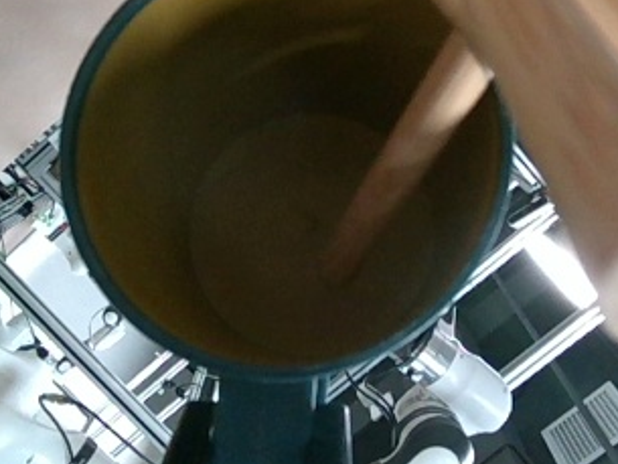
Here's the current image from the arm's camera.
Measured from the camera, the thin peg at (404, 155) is 0.136 m away.
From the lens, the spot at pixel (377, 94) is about 0.175 m away.
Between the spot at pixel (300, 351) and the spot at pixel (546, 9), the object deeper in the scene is the spot at pixel (300, 351).
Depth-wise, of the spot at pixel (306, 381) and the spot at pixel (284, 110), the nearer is the spot at pixel (306, 381).
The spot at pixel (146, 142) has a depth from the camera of 0.161 m.
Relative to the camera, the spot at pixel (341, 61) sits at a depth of 0.168 m.
